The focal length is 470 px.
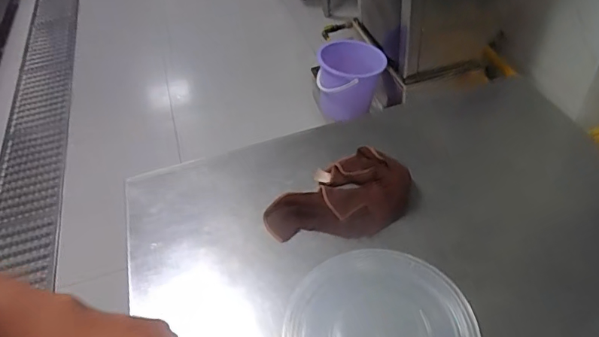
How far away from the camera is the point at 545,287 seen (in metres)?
0.70

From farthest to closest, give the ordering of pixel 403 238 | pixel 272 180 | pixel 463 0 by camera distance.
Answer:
pixel 463 0, pixel 272 180, pixel 403 238

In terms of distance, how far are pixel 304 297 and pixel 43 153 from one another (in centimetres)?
202.8

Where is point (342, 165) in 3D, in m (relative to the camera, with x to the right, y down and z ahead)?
(0.074, -0.006, 0.815)

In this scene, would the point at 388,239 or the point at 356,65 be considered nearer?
the point at 388,239

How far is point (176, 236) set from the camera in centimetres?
74.9

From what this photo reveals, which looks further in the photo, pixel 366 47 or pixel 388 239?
pixel 366 47

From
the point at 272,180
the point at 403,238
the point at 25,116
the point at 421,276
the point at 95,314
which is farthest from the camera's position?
the point at 25,116

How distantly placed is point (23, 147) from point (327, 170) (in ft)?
6.68

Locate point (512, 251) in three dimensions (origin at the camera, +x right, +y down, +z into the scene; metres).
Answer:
(0.330, 0.129, 0.731)

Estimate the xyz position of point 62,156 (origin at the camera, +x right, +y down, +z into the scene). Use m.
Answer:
(-1.098, -0.058, 2.196)

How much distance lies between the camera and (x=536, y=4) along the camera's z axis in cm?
186.0

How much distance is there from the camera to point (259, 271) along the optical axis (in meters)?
0.69

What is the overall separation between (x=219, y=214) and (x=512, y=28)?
5.551 ft

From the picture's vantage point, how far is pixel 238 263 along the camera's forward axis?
0.71m

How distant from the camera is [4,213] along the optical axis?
6.183ft

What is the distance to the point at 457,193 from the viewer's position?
0.77 meters

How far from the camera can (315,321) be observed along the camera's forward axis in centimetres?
61.6

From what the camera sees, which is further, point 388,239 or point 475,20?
point 475,20

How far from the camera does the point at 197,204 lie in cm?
79.2

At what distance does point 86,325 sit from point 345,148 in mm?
613

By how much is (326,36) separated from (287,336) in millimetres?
2257

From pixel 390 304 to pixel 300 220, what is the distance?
195 mm
